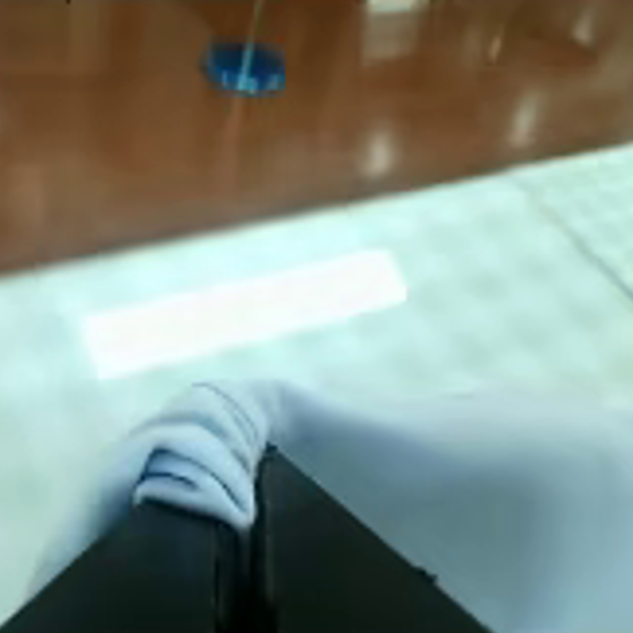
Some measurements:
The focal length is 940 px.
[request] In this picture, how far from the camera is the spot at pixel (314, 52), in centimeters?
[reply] Around 124.2 centimeters.
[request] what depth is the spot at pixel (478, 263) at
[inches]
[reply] Around 40.6 inches.
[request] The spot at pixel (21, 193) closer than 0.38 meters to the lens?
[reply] No.
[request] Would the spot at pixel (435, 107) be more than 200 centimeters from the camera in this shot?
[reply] No.
